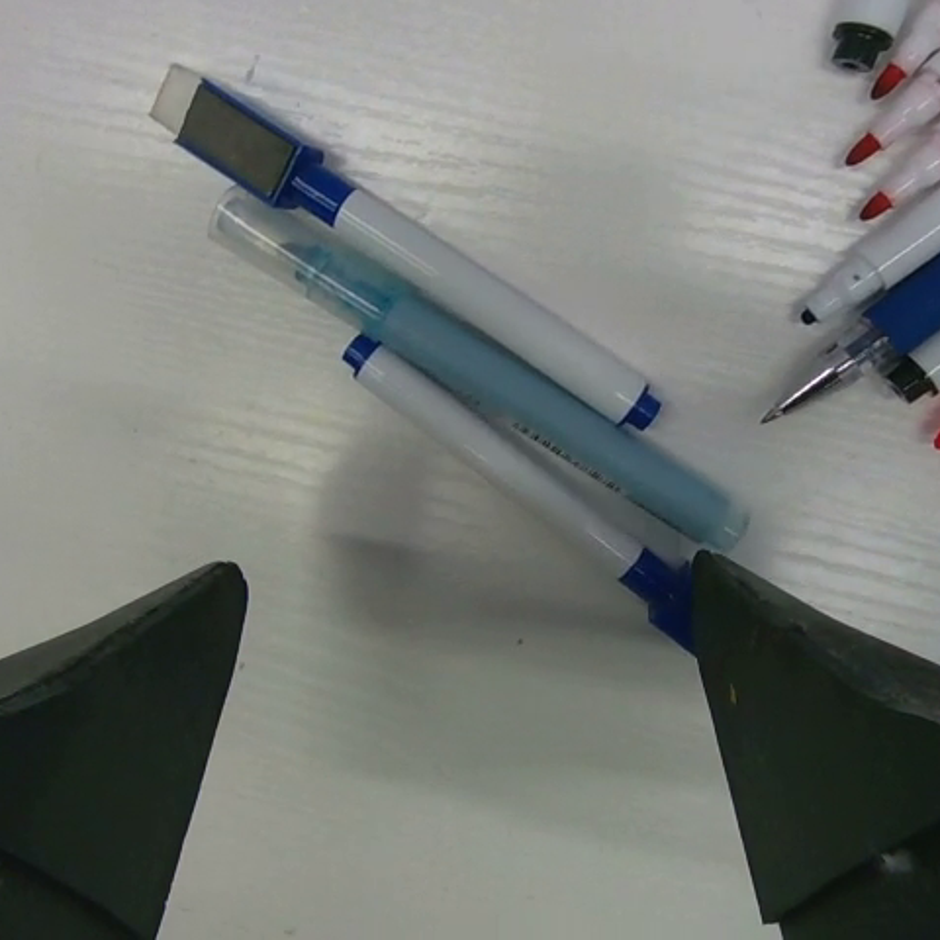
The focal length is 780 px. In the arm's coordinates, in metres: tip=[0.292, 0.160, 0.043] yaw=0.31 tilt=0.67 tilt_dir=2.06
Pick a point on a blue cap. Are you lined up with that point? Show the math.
Blue cap: at (363, 347)
Going straight down, the gripper lands at: (480, 545)
Error right in the picture ≈ -0.022 m
Error up in the picture ≈ 0.043 m
Picture right, in the arm's axes = (cos(yaw), sin(yaw)) = (cos(0.31), sin(0.31)) = (0.952, 0.305)
Picture up, in the arm's axes = (-sin(yaw), cos(yaw)) = (-0.305, 0.952)
Move = error right × picture right + error up × picture up = -0.022 × (0.952, 0.305) + 0.043 × (-0.305, 0.952) = (-0.034, 0.034) m
Goal = tip + move = (0.292, 0.160) + (-0.034, 0.034) = (0.258, 0.194) m
Length of the move = √((-0.034)² + 0.034²) = 0.048 m
Lined up (within 0.02 m)? 0.048 ≥ 0.02, so no
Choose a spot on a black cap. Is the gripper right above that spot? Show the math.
Black cap: at (860, 44)
Going straight down, the gripper lands at: (480, 545)
Error right in the picture ≈ 0.068 m
Error up in the picture ≈ 0.093 m
Picture right, in the arm's axes = (cos(yaw), sin(yaw)) = (cos(0.31), sin(0.31)) = (0.952, 0.305)
Picture up, in the arm's axes = (-sin(yaw), cos(yaw)) = (-0.305, 0.952)
Move = error right × picture right + error up × picture up = 0.068 × (0.952, 0.305) + 0.093 × (-0.305, 0.952) = (0.036, 0.109) m
Goal = tip + move = (0.292, 0.160) + (0.036, 0.109) = (0.328, 0.269) m
Length of the move = √(0.036² + 0.109²) = 0.115 m
Lined up (within 0.02 m)? 0.115 ≥ 0.02, so no
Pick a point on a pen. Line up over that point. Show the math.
Pen: at (216, 126)
Going straight down, the gripper lands at: (480, 545)
Error right in the picture ≈ -0.045 m
Error up in the picture ≈ 0.084 m
Picture right, in the arm's axes = (cos(yaw), sin(yaw)) = (cos(0.31), sin(0.31)) = (0.952, 0.305)
Picture up, in the arm's axes = (-sin(yaw), cos(yaw)) = (-0.305, 0.952)
Move = error right × picture right + error up × picture up = -0.045 × (0.952, 0.305) + 0.084 × (-0.305, 0.952) = (-0.068, 0.066) m
Goal = tip + move = (0.292, 0.160) + (-0.068, 0.066) = (0.224, 0.226) m
Length of the move = √((-0.068)² + 0.066²) = 0.095 m
Lined up before moving (within 0.02 m)? 0.095 ≥ 0.02, so no
